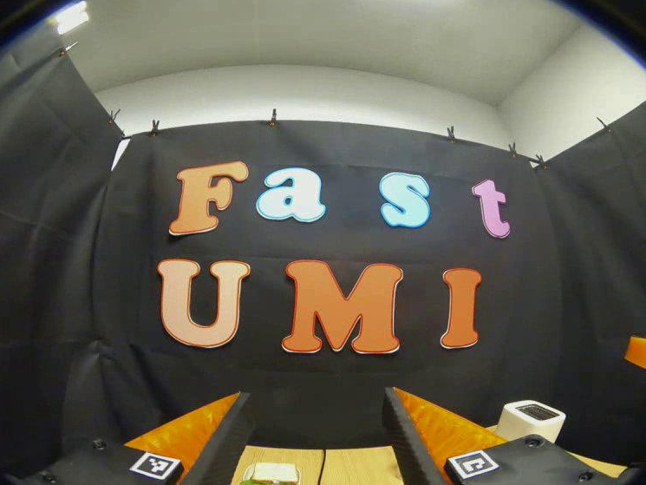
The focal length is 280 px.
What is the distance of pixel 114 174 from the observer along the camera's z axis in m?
0.821

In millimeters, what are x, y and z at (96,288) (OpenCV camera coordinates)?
(-753, 151, 684)

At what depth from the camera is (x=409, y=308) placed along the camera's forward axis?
759 mm

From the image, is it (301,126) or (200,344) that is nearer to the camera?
(200,344)

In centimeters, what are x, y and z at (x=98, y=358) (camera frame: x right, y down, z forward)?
(-74.3, 41.1, 60.9)

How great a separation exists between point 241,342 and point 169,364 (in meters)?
0.274

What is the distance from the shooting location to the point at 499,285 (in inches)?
31.15

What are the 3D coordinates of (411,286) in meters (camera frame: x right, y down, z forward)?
(0.262, 0.144, 0.777)

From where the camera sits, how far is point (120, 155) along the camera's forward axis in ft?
2.794

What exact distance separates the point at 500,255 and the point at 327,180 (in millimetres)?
657

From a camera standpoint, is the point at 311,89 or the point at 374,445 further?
the point at 311,89

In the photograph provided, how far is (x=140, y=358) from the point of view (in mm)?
698

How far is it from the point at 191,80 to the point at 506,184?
2.209 metres

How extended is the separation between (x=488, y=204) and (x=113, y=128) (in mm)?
1522

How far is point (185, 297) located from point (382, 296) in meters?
0.590

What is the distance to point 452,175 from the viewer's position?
35.60 inches

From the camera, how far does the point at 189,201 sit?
84.1 centimetres

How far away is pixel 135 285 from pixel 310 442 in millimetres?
832

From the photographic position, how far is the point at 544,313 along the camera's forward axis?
749 mm

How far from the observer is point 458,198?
86.9 centimetres
